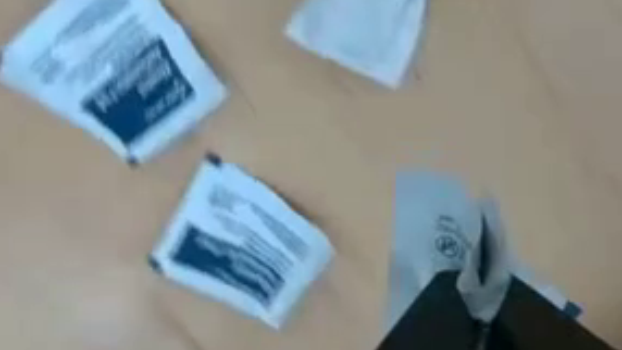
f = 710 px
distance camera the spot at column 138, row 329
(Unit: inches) Roughly 10.5 inches.
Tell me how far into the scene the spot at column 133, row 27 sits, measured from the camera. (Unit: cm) Roughly 19.9 centimetres.
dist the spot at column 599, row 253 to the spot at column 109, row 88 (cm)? Roughly 15.4 centimetres.
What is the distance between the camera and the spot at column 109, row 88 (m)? Roughly 0.210 metres.
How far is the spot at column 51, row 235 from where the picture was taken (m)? Roughly 0.250 metres.
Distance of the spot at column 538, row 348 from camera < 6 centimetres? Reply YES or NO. NO.
